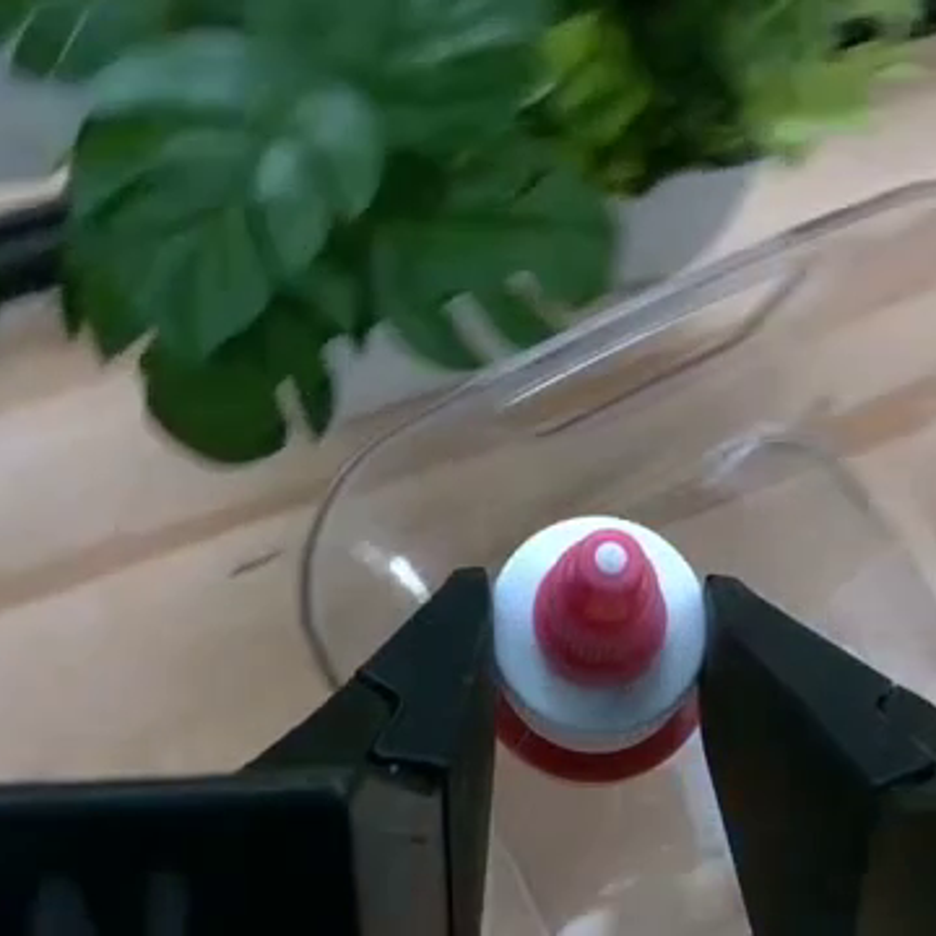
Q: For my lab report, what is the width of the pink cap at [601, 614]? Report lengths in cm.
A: 1.4 cm.
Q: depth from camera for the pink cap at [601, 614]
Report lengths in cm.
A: 8.9 cm.
